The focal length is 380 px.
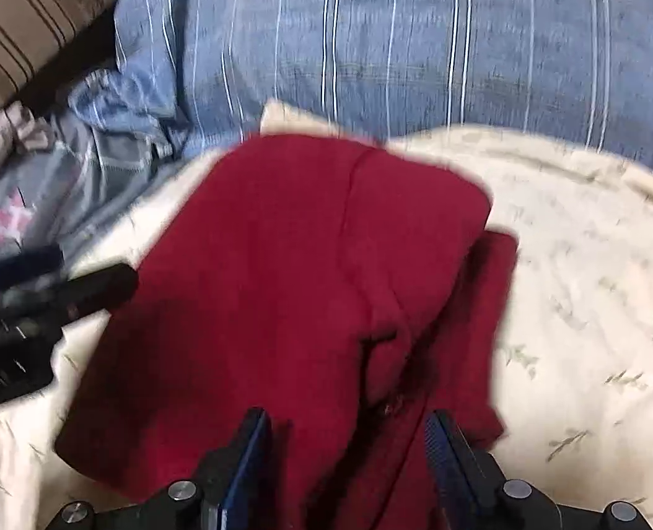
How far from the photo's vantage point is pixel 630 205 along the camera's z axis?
0.288 meters

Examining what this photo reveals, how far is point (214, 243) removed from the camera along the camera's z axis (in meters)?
0.184

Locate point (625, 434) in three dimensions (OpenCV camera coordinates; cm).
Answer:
(14.4, 7.6, 12.9)

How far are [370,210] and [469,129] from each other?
0.277 m

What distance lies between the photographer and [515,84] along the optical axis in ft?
1.131

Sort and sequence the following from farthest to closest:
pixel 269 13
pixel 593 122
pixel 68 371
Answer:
pixel 269 13, pixel 593 122, pixel 68 371

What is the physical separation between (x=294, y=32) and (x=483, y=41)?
23.0 centimetres

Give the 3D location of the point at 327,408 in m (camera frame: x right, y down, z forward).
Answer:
(0.000, 0.046, 0.118)

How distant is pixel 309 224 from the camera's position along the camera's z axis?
0.181 meters

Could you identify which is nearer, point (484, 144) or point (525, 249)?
point (525, 249)

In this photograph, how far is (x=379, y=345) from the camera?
0.441 feet

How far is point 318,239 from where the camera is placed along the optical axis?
0.174 metres

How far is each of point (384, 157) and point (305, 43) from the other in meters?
0.317

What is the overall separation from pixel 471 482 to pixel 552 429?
0.107 meters

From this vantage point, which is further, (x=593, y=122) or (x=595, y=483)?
(x=593, y=122)

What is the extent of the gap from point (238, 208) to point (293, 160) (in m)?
0.042

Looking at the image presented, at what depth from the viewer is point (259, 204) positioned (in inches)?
7.67

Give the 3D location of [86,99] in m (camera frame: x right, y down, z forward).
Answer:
(-0.378, -0.276, 0.481)

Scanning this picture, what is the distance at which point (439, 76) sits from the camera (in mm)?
378

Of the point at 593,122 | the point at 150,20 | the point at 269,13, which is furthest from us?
the point at 150,20

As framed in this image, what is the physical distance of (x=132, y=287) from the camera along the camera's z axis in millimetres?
134

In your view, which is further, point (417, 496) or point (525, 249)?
point (525, 249)

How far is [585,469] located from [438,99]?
1.251 ft
